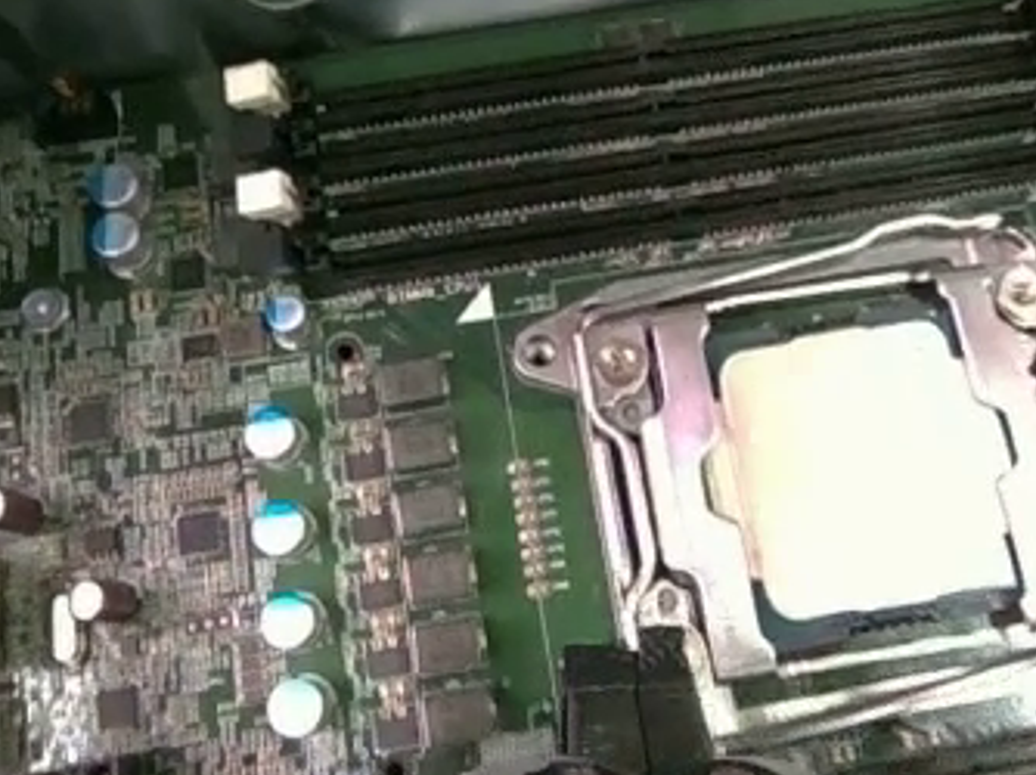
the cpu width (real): 46 mm
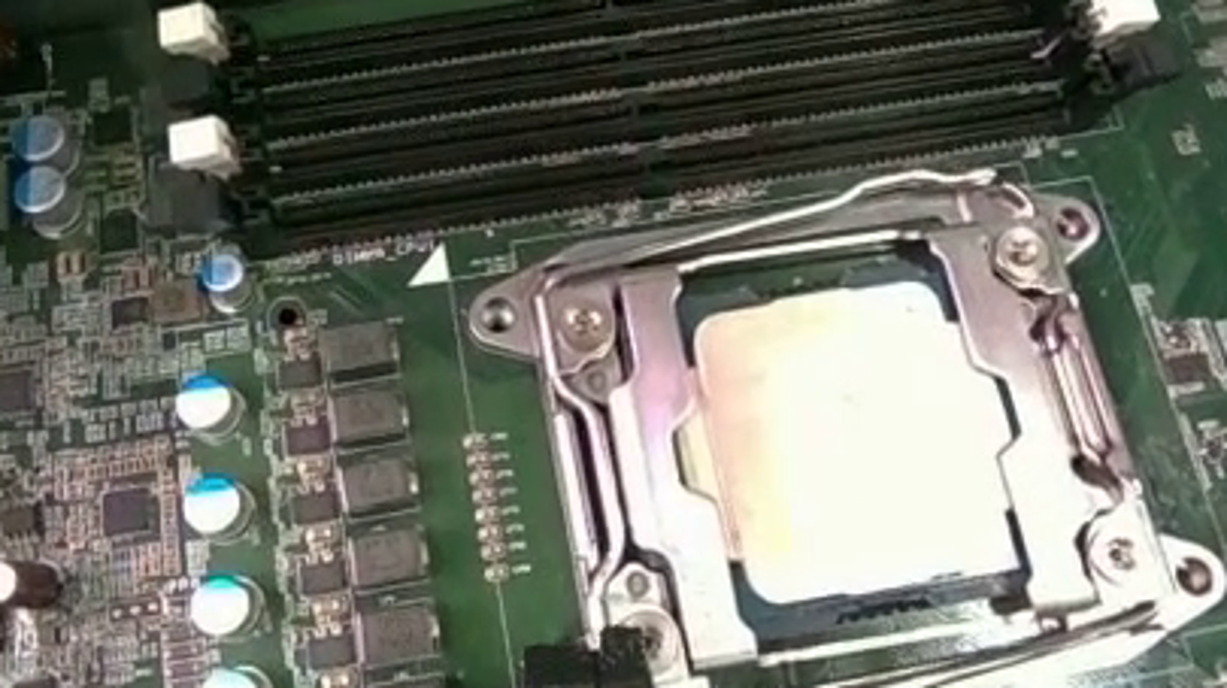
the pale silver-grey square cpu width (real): 44 mm
